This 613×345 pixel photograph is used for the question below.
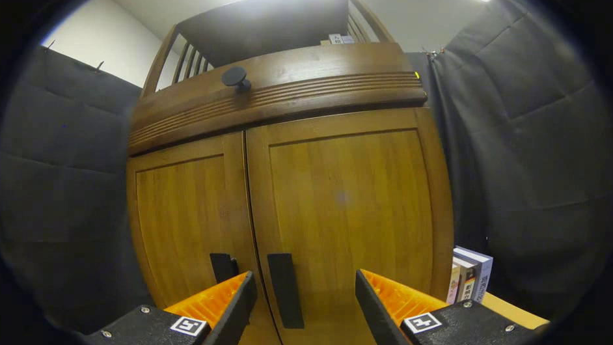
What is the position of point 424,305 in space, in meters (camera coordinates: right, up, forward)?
(0.062, -0.077, 0.074)

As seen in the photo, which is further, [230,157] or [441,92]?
[441,92]

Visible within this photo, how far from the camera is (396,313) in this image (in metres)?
0.076

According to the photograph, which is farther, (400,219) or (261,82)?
(261,82)

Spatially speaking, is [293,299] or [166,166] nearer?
[293,299]

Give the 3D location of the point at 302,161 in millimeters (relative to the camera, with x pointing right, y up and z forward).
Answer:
(-5, 17, 271)

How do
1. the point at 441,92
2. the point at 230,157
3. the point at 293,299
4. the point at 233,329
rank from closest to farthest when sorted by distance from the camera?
1. the point at 233,329
2. the point at 293,299
3. the point at 230,157
4. the point at 441,92

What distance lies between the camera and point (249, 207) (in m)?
0.274

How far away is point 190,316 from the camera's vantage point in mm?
70

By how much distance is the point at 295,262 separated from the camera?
0.834 feet

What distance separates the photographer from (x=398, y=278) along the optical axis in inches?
9.13

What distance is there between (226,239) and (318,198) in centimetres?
15.0

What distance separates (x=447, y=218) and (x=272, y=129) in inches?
10.97

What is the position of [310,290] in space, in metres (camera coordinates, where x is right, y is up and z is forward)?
(0.005, -0.184, 0.246)

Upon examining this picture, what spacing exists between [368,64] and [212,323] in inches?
15.19

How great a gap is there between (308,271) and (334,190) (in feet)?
0.423

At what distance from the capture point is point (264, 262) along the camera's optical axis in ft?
0.848

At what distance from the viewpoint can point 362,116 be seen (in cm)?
26.9

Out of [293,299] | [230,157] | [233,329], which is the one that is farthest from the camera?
[230,157]

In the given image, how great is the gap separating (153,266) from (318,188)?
0.351 m

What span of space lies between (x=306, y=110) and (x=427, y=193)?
0.208m

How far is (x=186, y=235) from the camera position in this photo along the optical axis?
0.277 metres

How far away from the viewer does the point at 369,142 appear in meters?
0.262
